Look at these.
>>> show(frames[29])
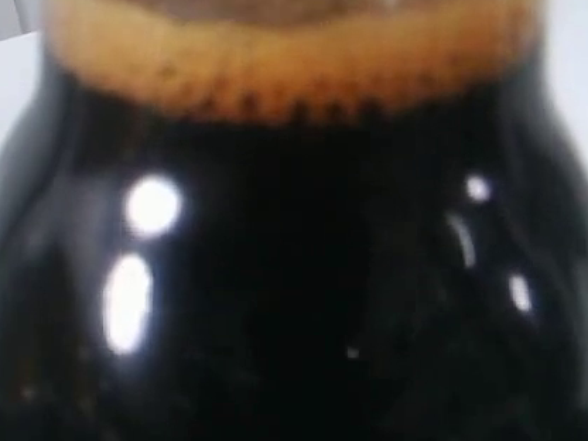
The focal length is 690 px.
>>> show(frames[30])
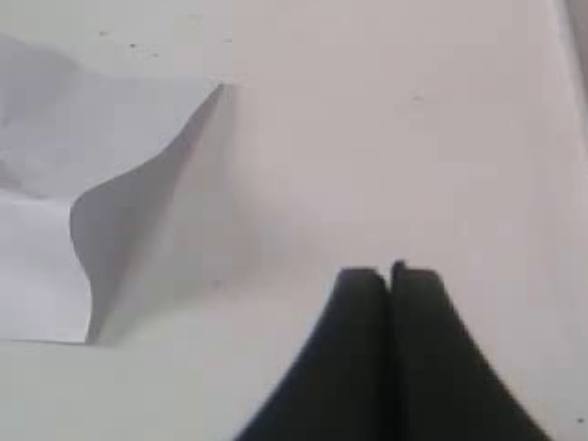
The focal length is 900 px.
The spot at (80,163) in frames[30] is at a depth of 329 millimeters.
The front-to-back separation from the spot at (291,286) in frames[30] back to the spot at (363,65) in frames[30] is 62 millimeters.
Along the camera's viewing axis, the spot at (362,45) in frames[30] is 360 millimeters out.
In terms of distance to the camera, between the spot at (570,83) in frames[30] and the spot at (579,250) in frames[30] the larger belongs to the spot at (570,83) in frames[30].
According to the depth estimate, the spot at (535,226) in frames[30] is 294 millimeters from the camera.
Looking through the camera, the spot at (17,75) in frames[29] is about 447 millimeters away.
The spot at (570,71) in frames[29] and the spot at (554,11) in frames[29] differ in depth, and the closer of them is the spot at (570,71) in frames[29].
